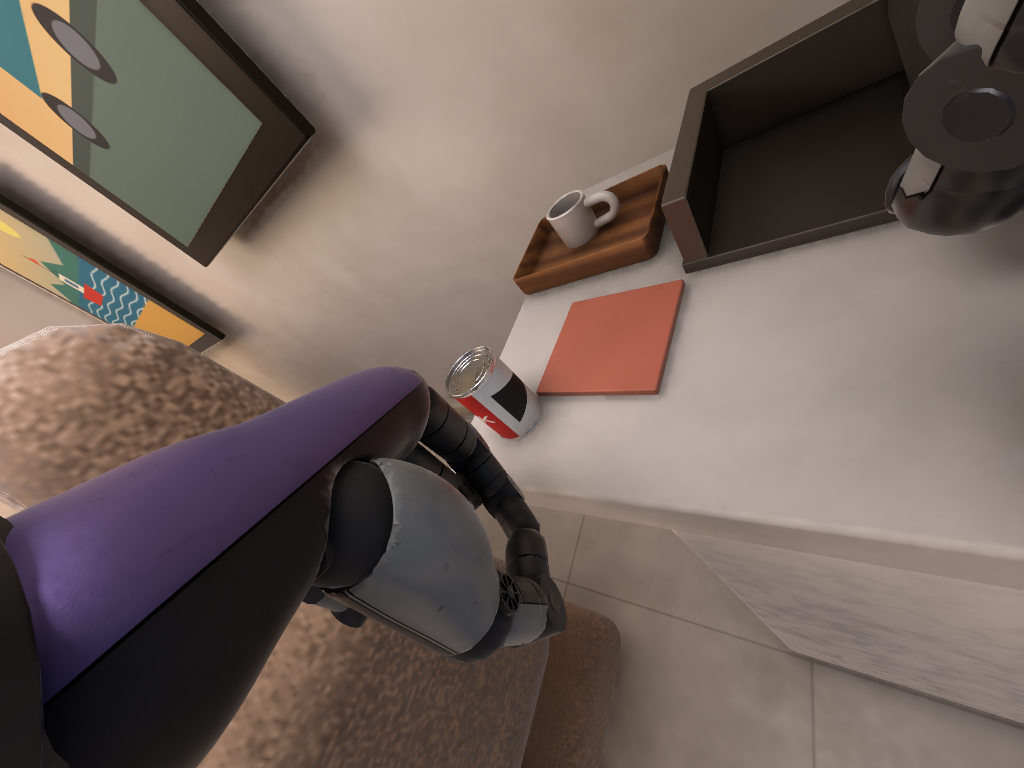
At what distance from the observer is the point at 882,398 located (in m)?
0.212

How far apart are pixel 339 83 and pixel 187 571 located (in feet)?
3.436

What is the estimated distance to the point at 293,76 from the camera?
2.752ft

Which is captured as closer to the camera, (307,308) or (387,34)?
(387,34)

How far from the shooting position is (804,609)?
45.9 centimetres

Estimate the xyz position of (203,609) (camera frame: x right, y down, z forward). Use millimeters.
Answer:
(-58, 42, 72)

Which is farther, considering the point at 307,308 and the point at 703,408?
the point at 307,308

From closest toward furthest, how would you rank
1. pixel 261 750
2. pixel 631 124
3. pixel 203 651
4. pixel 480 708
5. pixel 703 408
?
pixel 203 651, pixel 703 408, pixel 261 750, pixel 480 708, pixel 631 124

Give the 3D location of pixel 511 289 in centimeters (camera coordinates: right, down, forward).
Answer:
(-0.2, -28.8, 117.9)

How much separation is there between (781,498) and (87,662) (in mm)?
264

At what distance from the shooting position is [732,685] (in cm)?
84.4

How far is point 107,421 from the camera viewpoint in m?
0.360

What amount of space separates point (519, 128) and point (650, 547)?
110.4cm

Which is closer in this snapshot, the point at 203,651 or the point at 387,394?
the point at 203,651

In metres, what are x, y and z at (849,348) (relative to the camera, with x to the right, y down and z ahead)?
(0.206, -0.022, 0.236)

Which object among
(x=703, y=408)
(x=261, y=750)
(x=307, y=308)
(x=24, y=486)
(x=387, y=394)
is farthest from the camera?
(x=307, y=308)

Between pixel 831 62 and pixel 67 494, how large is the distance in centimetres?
53.8

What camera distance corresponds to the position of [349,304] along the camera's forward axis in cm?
158.6

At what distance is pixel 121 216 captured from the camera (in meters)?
1.608

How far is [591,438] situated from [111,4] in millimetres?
1132

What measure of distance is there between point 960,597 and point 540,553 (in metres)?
0.303

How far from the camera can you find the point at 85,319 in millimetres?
3131

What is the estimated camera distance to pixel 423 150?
2.898 ft
